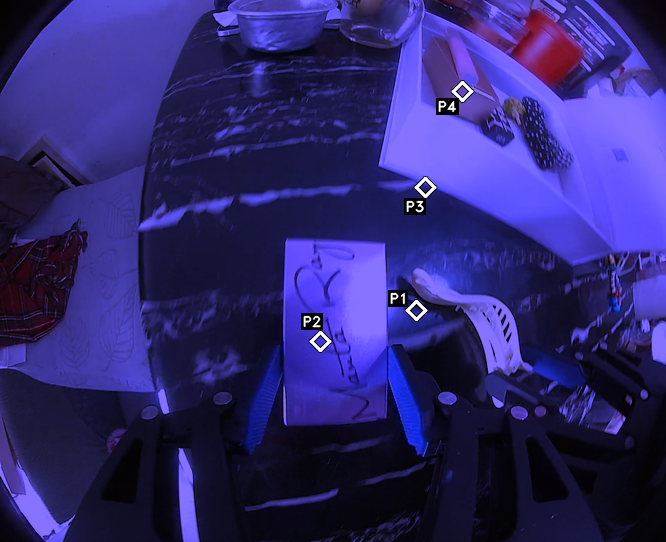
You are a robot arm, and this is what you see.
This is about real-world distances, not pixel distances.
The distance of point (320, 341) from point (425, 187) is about 12.2 cm.
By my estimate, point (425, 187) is 15.7 cm from the camera.
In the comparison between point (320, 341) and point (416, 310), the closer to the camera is point (320, 341).
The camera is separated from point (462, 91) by 13.9 cm.
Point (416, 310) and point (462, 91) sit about 17.5 cm from each other.
